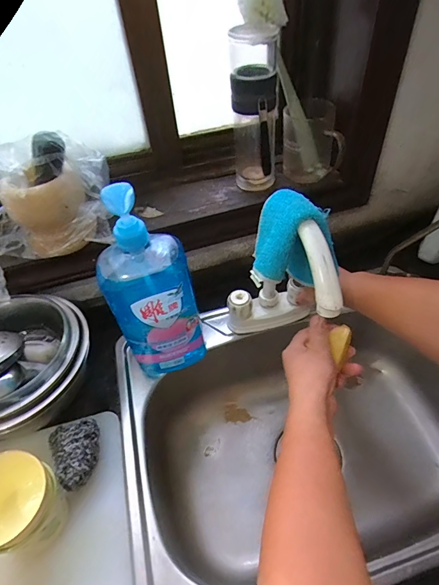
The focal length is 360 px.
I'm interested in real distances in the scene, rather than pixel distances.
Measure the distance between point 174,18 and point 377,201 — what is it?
1.553ft

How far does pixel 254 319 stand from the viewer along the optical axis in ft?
1.916

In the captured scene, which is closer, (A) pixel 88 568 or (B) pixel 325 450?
(B) pixel 325 450

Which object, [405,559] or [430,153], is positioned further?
[430,153]

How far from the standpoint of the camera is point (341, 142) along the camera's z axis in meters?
0.565

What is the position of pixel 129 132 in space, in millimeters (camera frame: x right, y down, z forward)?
(-148, -266, 608)

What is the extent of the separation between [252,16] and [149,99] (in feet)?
0.608

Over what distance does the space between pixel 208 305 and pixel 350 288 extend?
29.5 centimetres

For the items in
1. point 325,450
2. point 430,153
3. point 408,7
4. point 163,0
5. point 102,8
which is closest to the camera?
point 325,450

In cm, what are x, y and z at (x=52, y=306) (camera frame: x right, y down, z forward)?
(-24.7, 2.0, 54.6)

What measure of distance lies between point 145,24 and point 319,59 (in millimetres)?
269

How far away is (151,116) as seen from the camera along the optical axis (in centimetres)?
57.5

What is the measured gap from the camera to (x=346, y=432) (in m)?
0.640

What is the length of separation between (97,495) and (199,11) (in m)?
0.710

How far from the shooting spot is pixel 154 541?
1.362ft

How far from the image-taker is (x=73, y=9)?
1.666 ft

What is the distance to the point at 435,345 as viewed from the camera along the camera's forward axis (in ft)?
1.108

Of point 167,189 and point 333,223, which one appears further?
point 333,223

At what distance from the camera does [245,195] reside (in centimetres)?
62.0

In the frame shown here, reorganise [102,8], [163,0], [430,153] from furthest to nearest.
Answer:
[430,153] → [163,0] → [102,8]

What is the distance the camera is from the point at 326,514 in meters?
0.256

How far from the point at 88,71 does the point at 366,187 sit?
495 mm

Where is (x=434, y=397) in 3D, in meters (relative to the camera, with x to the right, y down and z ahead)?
(0.369, 0.181, 0.615)
